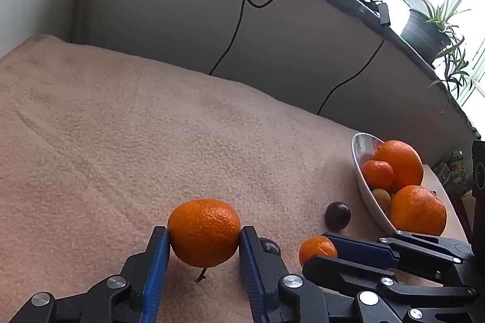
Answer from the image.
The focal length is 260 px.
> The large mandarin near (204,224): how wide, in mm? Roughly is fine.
36 millimetres
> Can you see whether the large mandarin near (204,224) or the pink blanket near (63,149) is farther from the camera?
the pink blanket
